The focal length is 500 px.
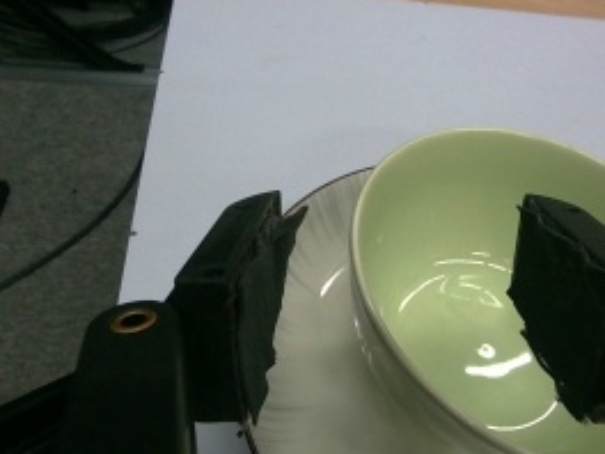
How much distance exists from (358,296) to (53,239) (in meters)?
0.999

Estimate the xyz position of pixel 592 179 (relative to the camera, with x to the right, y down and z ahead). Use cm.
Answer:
(10.8, -1.7, 17.3)

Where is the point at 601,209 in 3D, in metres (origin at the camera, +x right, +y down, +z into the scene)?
(0.111, -0.006, 0.173)

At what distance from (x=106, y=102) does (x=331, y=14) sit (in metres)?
1.060

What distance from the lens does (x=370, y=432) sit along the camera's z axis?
0.563ft

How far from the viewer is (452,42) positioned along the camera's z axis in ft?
1.202

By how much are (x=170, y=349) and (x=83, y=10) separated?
165.4 centimetres

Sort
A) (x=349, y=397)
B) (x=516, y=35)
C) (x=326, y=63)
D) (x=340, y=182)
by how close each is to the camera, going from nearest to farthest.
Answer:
(x=349, y=397)
(x=340, y=182)
(x=326, y=63)
(x=516, y=35)

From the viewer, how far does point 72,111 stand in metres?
1.259

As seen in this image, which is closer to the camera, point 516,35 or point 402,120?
point 402,120

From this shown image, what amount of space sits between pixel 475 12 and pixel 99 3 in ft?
4.545

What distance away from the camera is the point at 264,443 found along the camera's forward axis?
15.7cm

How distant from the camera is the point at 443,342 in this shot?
0.635 ft

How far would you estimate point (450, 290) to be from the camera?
0.667 ft

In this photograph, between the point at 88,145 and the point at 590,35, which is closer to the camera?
the point at 590,35

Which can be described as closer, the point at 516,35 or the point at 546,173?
the point at 546,173

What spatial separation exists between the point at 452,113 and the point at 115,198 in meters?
0.921

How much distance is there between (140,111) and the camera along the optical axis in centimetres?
128.3

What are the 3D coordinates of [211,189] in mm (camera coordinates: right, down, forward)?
(-43, -19, 249)

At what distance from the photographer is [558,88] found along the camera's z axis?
1.120ft

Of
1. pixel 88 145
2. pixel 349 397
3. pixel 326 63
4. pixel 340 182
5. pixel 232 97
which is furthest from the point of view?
pixel 88 145

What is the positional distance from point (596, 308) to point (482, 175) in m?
0.119

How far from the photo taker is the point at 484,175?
0.607ft
